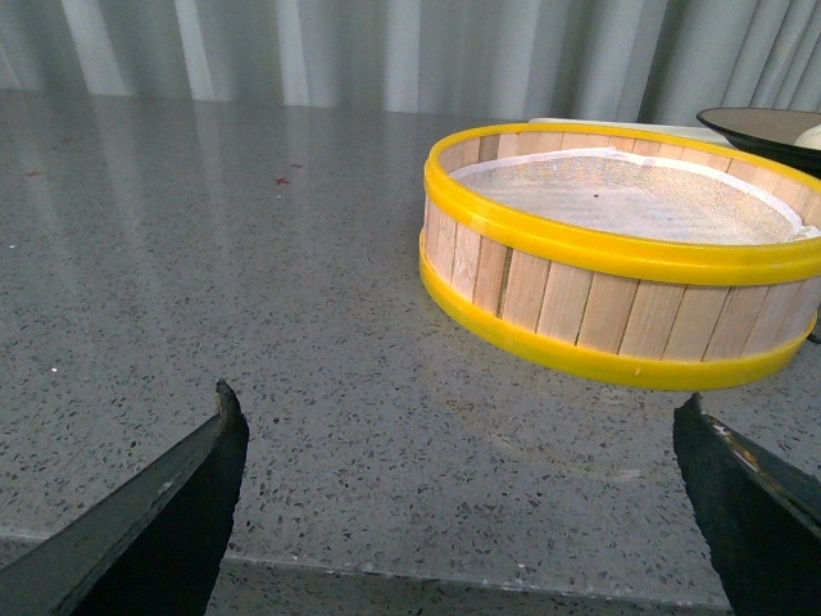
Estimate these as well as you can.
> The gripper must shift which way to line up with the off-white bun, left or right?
Right
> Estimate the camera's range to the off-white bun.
About 38.5 centimeters
